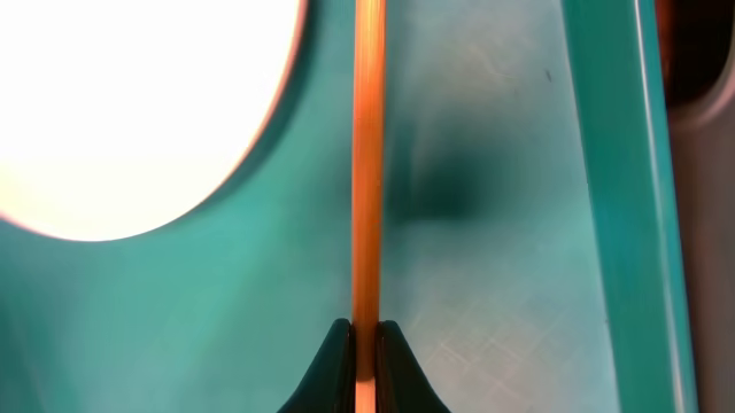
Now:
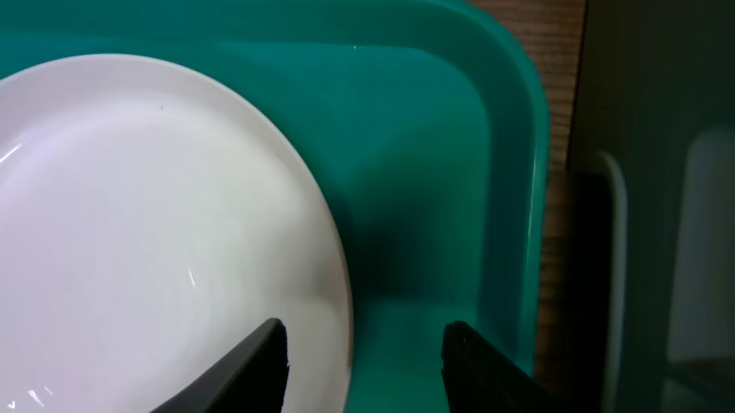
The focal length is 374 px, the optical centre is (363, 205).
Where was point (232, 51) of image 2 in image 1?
out of view
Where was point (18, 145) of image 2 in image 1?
out of view
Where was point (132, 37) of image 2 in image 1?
out of view
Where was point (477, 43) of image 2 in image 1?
out of view
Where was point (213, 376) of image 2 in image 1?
on the gripper
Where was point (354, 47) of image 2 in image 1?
out of view
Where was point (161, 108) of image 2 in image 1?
out of view
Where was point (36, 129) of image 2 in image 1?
out of view
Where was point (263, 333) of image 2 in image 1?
on the gripper
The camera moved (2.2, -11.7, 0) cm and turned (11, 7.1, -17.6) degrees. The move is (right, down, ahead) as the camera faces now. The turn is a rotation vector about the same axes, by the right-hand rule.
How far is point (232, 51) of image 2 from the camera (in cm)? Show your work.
Match in image 1: out of view, so can't triangulate
Depth ≈ 14.9 cm
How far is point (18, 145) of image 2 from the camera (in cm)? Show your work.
Match in image 1: out of view, so can't triangulate
Depth ≈ 14.3 cm
